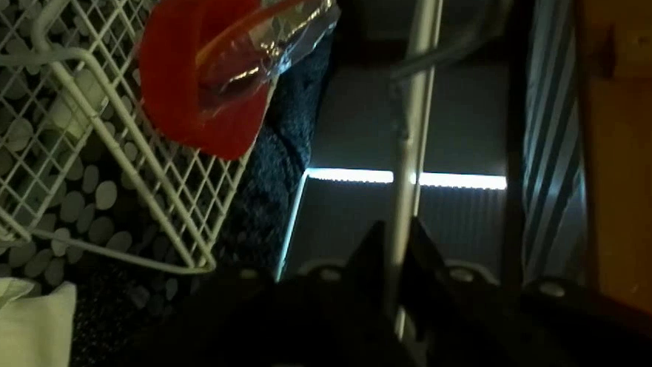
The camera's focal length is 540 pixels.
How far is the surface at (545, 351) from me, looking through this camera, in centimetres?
9.5cm
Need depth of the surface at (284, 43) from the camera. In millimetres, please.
384mm
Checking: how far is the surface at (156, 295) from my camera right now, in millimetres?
935mm
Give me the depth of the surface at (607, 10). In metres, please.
0.527m
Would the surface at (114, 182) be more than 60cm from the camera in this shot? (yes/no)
yes
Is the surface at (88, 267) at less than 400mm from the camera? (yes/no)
no
